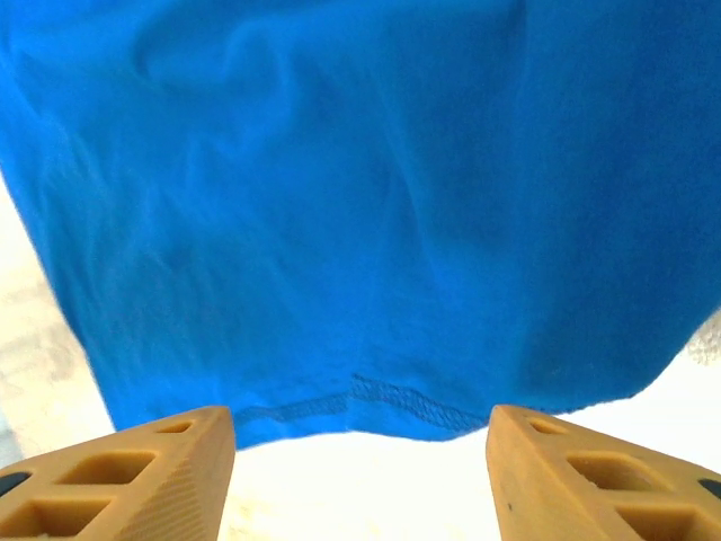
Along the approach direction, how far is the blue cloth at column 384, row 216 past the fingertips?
0.078 m ahead.
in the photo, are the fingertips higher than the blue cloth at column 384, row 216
No.
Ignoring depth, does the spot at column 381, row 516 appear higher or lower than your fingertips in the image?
The spot at column 381, row 516 is lower in the image.
